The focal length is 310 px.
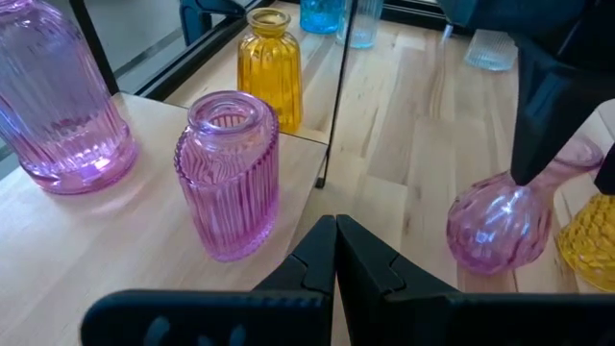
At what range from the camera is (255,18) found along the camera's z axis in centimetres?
25.8

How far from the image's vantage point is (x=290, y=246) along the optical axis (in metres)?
0.19

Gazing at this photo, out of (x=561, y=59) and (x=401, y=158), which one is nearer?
(x=561, y=59)

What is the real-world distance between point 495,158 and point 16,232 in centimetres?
39.4

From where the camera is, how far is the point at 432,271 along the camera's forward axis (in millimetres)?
231

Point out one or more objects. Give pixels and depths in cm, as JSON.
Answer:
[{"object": "ribbed pink vase", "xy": [229, 178], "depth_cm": 13.5}]

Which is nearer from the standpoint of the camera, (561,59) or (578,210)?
(561,59)

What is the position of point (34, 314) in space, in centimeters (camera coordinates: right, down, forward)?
(-13.7, 6.9, 15.4)

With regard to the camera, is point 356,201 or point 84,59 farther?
point 356,201

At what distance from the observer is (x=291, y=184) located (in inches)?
8.69

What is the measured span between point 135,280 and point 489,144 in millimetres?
346

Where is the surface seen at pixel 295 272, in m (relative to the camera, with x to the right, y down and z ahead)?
(-0.003, 0.020, 0.065)

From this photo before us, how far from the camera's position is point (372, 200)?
273mm

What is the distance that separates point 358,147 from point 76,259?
24.5 cm

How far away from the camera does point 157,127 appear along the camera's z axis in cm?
25.0

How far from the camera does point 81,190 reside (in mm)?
201

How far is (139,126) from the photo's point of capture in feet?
0.82
